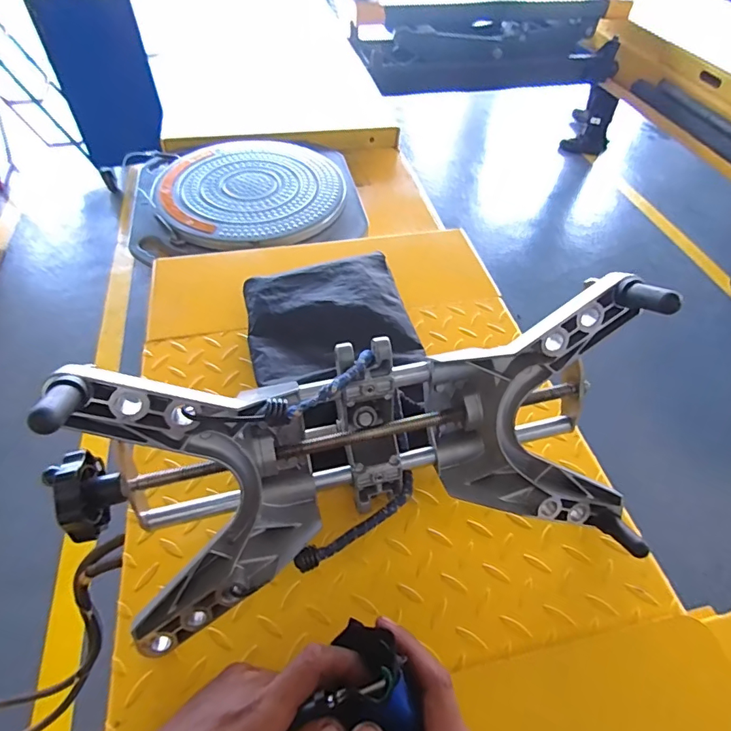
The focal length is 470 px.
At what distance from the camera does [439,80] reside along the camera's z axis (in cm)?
178.2

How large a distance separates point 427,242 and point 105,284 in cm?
223.5

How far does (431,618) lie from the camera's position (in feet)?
1.361

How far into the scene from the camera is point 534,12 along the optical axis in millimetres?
1612

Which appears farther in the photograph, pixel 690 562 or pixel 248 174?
pixel 690 562

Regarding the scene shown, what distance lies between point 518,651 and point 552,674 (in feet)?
0.106

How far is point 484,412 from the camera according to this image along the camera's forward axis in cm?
44.2

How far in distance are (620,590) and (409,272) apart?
0.477 metres

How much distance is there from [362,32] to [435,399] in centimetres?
164.3

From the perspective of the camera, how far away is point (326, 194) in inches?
33.52

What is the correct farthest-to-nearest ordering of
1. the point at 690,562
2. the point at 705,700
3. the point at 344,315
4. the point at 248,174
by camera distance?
the point at 690,562 → the point at 248,174 → the point at 344,315 → the point at 705,700

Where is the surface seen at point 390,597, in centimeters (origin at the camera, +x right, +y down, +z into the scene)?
(2.3, 21.0, 42.4)

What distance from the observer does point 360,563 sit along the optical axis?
1.447 ft

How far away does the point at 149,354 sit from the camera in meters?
0.587

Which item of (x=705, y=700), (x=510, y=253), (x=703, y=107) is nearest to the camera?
(x=705, y=700)

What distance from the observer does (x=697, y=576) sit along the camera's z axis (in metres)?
1.622

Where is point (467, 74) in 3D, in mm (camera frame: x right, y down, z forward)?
(385, -1094, 1762)

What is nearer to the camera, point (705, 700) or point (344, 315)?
point (705, 700)

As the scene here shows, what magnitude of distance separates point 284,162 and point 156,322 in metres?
0.466

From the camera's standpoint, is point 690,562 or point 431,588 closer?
point 431,588

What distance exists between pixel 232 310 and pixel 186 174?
0.396 metres

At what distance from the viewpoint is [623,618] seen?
41.8cm

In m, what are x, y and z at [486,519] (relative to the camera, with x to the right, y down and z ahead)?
(0.123, 0.156, 0.474)
